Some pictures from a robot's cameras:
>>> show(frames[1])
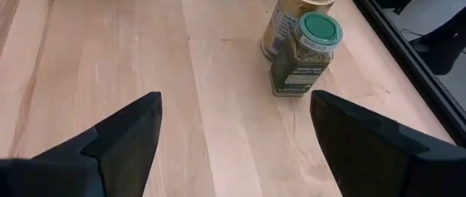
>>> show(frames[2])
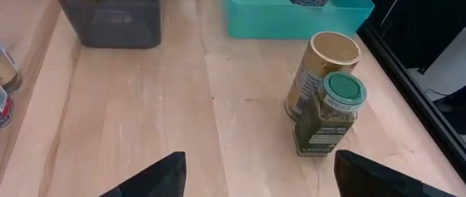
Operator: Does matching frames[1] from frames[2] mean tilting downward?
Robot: Yes.
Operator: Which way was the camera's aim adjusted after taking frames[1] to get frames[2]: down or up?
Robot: Up.
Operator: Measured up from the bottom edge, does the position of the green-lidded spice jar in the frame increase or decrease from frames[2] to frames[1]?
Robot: Increase.
